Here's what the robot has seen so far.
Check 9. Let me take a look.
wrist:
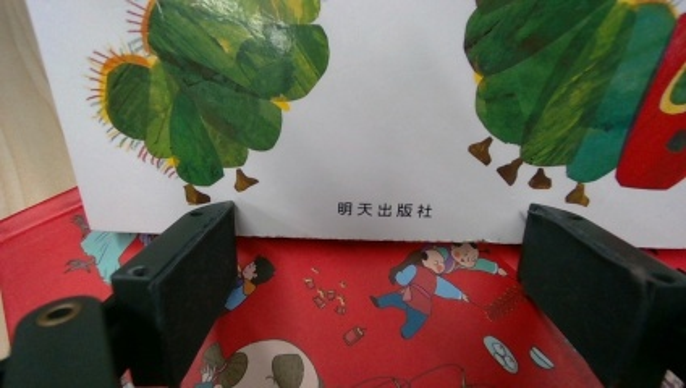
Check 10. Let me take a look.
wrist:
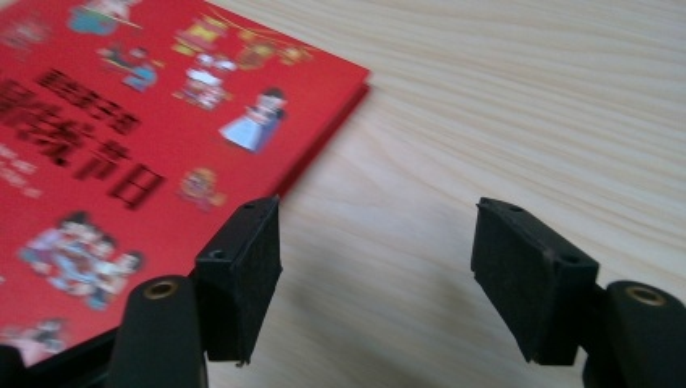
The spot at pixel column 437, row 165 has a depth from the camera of 13.6 cm.
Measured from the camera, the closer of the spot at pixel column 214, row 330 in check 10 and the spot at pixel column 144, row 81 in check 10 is the spot at pixel column 214, row 330 in check 10.
